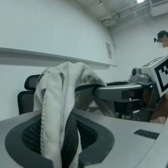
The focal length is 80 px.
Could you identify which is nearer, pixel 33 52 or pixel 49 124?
pixel 49 124

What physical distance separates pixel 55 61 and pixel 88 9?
2037 millimetres

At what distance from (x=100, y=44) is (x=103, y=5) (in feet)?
3.608

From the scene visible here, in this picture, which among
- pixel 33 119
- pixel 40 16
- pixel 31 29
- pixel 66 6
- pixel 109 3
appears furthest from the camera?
pixel 109 3

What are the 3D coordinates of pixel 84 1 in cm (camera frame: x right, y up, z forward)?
(19.6, 210.3, 161.4)

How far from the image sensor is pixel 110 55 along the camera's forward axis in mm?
2841

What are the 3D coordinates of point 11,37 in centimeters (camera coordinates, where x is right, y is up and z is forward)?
(-72.3, 47.0, 54.3)

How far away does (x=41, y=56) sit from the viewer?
3.288 ft

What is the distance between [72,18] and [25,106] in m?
1.752

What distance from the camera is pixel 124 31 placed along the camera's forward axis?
114.49 inches

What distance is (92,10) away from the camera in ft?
6.561

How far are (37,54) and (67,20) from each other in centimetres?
94.2

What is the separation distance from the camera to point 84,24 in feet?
5.515

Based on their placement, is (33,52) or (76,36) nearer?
(33,52)

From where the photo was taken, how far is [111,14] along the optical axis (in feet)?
7.311

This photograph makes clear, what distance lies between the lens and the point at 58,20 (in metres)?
1.073

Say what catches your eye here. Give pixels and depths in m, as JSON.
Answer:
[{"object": "bag strap", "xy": [56, 109], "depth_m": 0.090}]

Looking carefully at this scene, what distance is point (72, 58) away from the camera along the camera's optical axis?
1372mm
